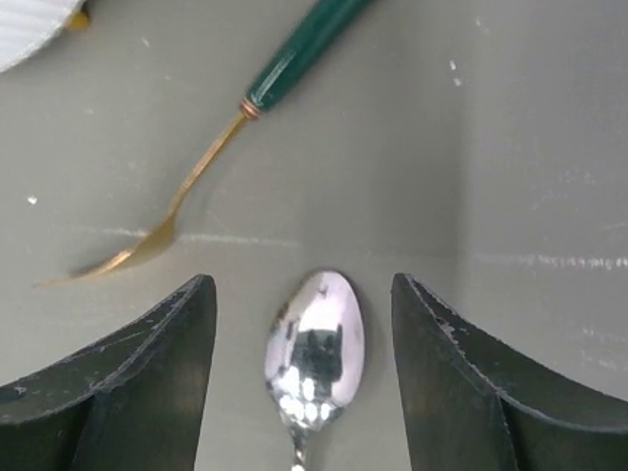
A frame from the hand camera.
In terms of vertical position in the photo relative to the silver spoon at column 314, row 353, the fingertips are further up.
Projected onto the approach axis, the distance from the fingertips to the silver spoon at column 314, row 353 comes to 0.009 metres.
